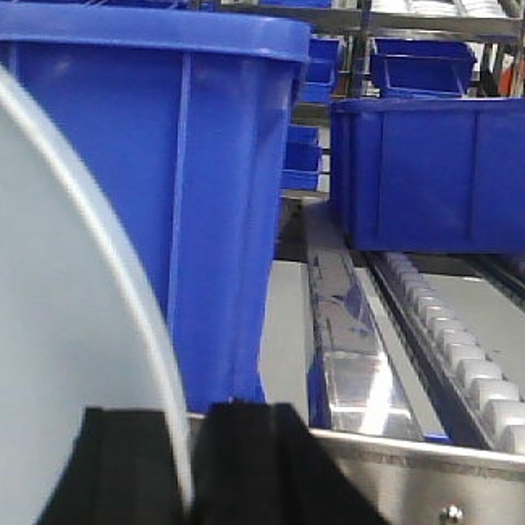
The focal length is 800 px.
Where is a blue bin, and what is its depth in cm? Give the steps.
Position in the image: (438, 176)
Endpoints: (514, 253), (516, 101)
Span in pixels = sqrt((516 - 514)^2 + (253 - 101)^2) = 152 px
Physical span ≈ 16.2 cm
Depth = focal length * physical span / span in pixels = 800 * 16.2 / 152 = 85.3 cm
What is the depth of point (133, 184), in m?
0.30
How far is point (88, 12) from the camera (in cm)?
28.7
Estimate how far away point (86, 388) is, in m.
0.12
